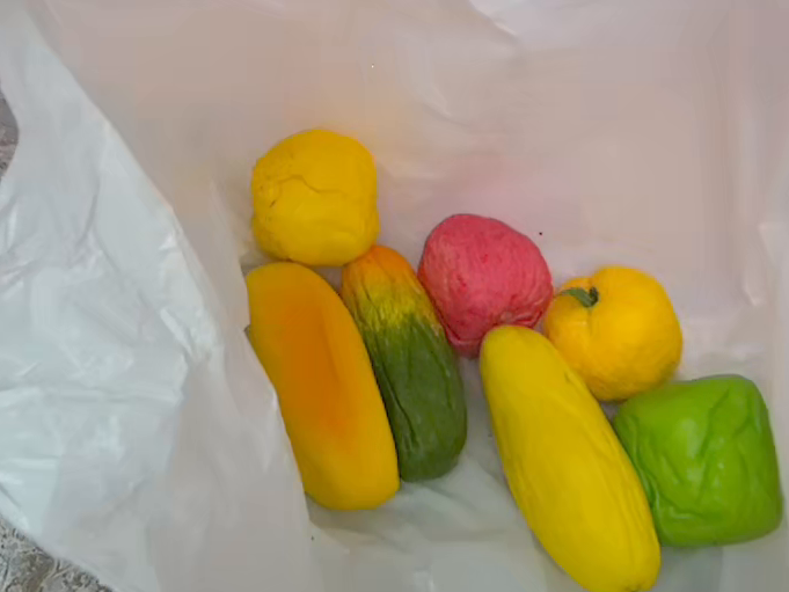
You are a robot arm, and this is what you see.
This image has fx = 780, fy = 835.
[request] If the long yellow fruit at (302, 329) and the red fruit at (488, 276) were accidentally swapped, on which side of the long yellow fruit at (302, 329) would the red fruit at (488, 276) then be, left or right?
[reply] Left.
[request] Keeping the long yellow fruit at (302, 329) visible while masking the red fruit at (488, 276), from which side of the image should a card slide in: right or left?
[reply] Right.
